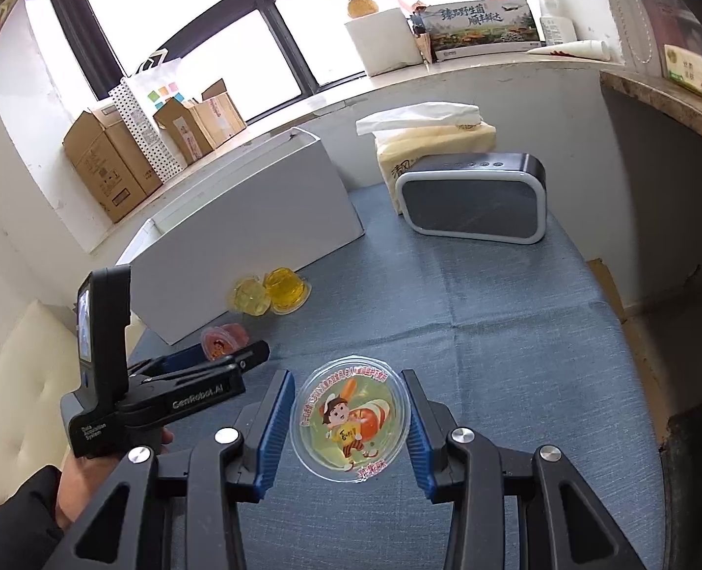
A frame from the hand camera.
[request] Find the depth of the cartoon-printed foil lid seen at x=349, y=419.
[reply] about 95 millimeters
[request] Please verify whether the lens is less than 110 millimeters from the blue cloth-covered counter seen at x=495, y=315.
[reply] no
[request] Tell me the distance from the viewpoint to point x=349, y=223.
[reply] about 324 millimeters
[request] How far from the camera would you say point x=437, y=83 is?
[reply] about 378 millimeters
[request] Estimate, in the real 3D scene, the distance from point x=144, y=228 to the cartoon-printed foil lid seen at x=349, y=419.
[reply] about 461 millimeters
